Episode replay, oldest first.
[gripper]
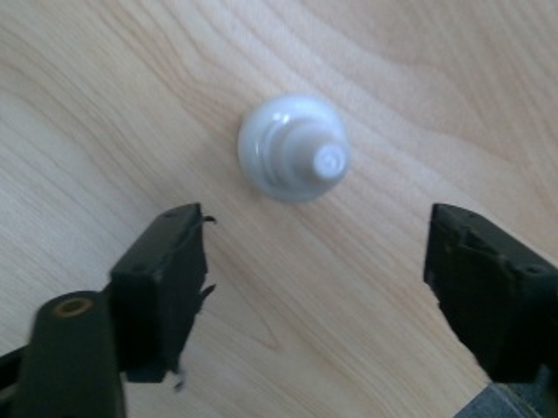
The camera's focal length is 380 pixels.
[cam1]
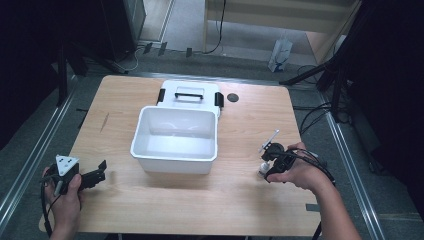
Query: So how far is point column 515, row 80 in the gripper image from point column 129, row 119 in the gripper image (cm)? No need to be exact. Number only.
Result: 16
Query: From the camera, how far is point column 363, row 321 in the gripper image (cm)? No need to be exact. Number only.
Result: 17
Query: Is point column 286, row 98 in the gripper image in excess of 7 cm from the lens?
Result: yes
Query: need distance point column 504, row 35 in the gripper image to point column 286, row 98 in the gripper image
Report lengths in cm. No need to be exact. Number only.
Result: 9
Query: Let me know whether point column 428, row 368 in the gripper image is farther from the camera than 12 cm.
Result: yes
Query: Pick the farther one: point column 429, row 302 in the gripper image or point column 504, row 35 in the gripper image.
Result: point column 429, row 302 in the gripper image
